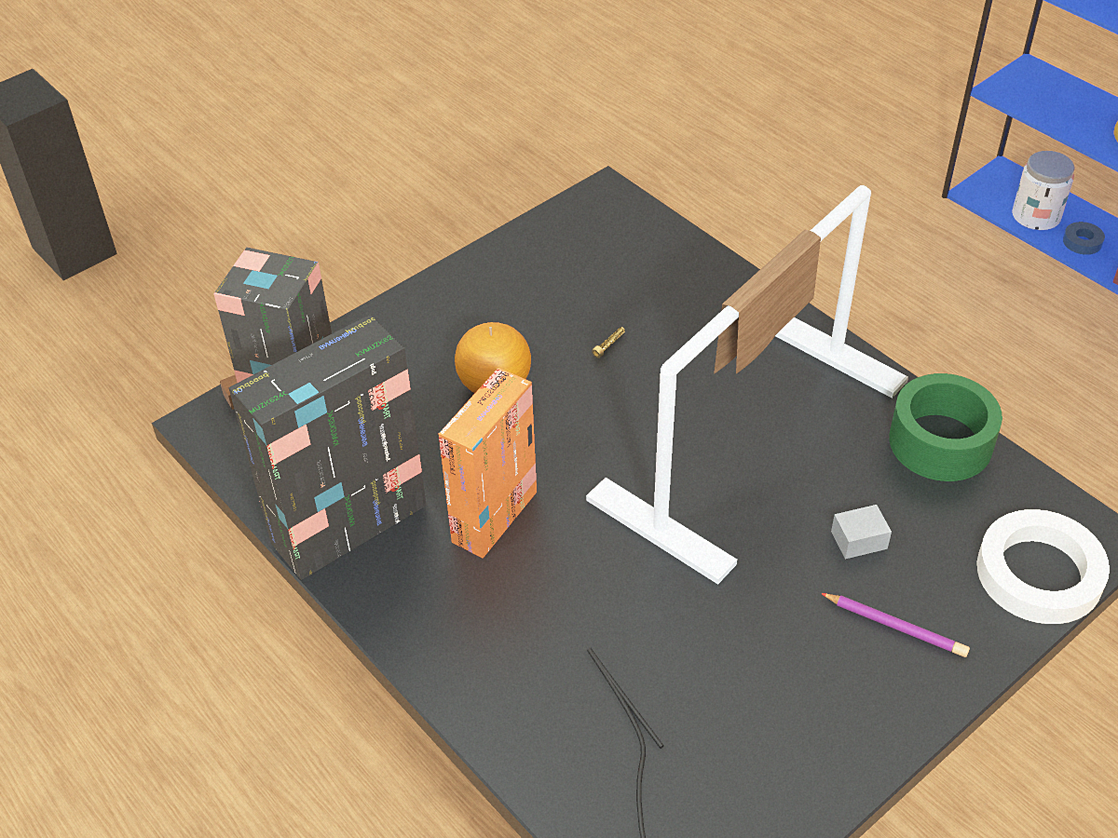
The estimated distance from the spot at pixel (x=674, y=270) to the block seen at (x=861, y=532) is 0.4 meters.
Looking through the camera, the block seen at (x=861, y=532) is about 1.4 meters away.
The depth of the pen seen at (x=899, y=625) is 1.3 meters.
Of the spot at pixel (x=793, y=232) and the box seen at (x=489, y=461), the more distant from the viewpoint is the spot at pixel (x=793, y=232).
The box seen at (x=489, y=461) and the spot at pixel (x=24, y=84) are 1.5 meters apart.
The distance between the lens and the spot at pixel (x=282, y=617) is 2.1 meters.
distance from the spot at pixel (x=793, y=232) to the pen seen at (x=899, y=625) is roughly 1.5 meters
